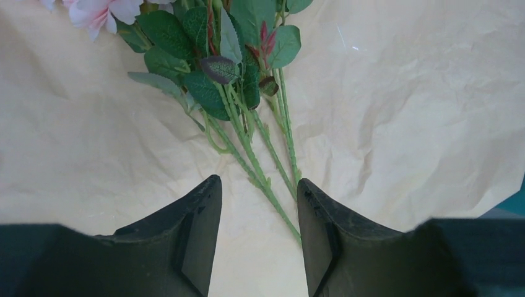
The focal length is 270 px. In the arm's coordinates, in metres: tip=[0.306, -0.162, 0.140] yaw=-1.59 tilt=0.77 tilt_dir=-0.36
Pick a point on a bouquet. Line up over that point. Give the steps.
Bouquet: at (217, 46)
Going straight down, the gripper lands at: (222, 151)
Gap right in the picture ≈ -0.013 m
Gap up in the picture ≈ 0.083 m
Picture right, in the arm's axes = (cos(yaw), sin(yaw)) = (cos(-1.59), sin(-1.59)) = (-0.019, -1.000)
Picture up, in the arm's axes = (-sin(yaw), cos(yaw)) = (1.000, -0.019)
Move = gap right · picture right + gap up · picture up = -0.013 · (-0.019, -1.000) + 0.083 · (1.000, -0.019) = (0.083, 0.011) m
Target = tip + move = (0.306, -0.162) + (0.083, 0.011) = (0.389, -0.151) m
Length of the move = √(0.083² + 0.011²) = 0.084 m
Lined up to begin with (within 0.02 m)? 0.084 ≥ 0.02, so no
